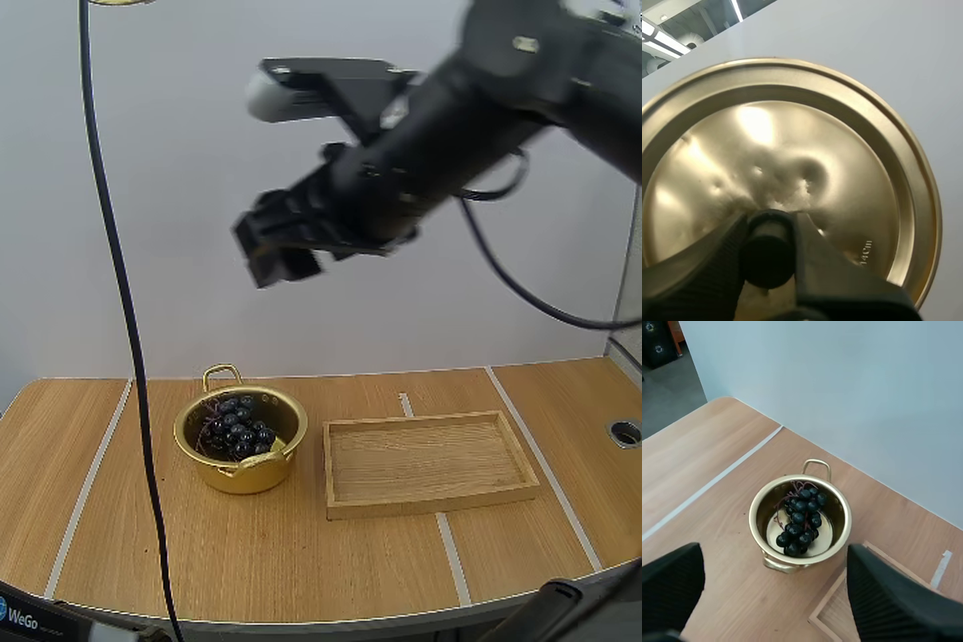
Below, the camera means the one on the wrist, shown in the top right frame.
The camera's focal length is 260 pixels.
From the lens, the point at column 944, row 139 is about 0.395 meters away.
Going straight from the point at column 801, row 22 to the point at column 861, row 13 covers 0.095 meters.
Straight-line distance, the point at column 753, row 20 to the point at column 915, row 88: 0.269 meters.
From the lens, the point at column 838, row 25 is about 0.399 meters away.
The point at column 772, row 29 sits 0.398 meters from the camera.
